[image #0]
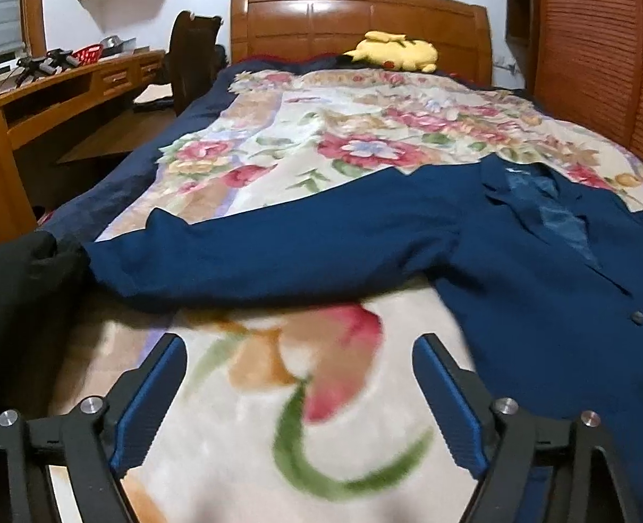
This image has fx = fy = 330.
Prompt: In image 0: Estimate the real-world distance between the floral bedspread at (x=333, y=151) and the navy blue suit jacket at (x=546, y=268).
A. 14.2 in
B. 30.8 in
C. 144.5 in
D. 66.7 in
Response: A

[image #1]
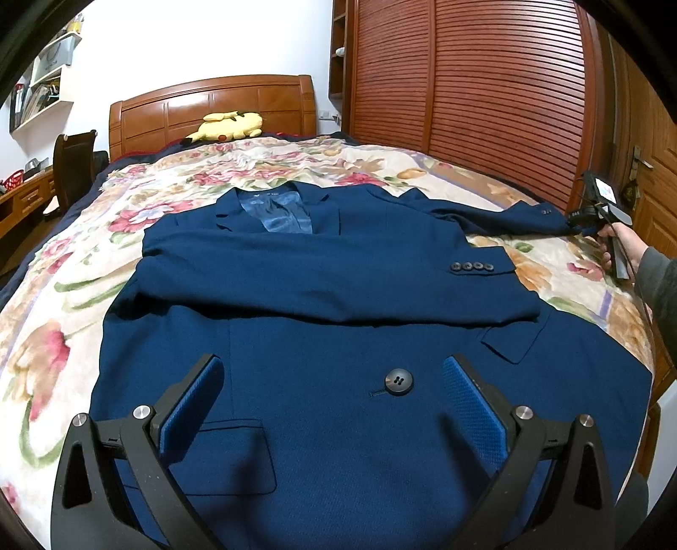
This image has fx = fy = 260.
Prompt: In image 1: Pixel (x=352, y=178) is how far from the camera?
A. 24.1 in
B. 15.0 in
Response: A

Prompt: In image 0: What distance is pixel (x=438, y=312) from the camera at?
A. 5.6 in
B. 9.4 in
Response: B

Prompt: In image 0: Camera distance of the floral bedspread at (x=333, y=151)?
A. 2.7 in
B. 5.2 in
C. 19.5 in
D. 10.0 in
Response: C

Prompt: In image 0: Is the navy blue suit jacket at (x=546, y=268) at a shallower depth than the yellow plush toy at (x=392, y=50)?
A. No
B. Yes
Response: B

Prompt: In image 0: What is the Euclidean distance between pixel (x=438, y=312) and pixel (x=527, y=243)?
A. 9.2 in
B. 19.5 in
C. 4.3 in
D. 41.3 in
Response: C

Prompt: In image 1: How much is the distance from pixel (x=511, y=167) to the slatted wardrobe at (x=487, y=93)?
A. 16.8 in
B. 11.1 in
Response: B

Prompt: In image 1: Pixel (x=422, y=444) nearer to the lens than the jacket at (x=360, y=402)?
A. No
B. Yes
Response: B

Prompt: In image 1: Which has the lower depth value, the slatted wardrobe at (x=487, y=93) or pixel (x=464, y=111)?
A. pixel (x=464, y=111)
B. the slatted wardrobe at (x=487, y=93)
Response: B

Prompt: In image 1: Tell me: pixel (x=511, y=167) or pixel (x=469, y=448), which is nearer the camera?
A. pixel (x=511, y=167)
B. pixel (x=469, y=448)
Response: B

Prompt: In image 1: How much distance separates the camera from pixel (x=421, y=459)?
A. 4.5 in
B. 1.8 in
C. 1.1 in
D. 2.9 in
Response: A

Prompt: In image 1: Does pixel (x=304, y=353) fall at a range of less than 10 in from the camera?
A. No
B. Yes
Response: B

